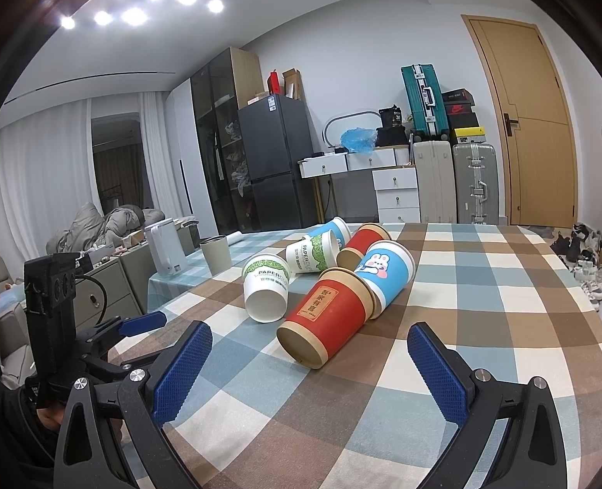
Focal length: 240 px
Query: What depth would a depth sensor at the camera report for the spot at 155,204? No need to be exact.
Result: Approx. 3.0 m
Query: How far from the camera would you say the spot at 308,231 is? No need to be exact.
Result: Approx. 0.7 m
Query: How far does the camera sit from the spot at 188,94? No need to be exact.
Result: Approx. 2.6 m
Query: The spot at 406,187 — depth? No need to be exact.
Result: Approx. 1.7 m
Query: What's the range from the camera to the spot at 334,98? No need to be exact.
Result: Approx. 2.2 m
